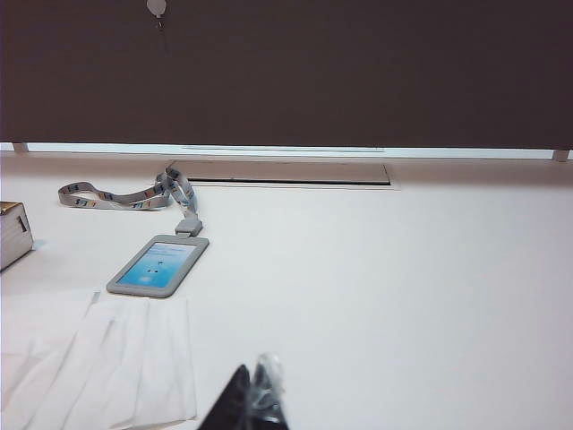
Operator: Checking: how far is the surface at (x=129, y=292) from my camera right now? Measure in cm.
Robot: 38.8 cm
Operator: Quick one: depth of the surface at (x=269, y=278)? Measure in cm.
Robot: 41.2 cm
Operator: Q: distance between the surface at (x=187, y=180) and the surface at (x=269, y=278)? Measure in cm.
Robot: 27.5 cm
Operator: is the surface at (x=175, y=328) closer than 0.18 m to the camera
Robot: no
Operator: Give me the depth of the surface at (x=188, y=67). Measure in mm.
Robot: 688 mm
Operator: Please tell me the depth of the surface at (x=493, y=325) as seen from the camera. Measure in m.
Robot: 0.348 m
